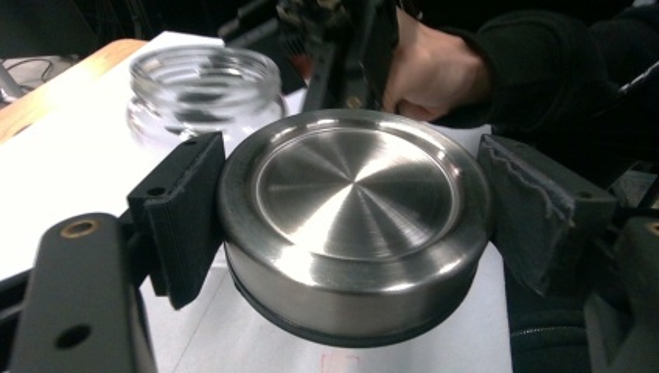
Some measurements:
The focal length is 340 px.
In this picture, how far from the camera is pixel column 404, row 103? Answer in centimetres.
Around 21 cm.
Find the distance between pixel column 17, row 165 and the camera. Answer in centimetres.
Around 34 cm.
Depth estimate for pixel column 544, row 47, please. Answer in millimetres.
Around 222 mm.
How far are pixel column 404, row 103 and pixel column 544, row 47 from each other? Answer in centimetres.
Around 10 cm.
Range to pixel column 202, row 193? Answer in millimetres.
Around 86 mm.
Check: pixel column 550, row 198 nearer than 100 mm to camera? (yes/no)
Yes.
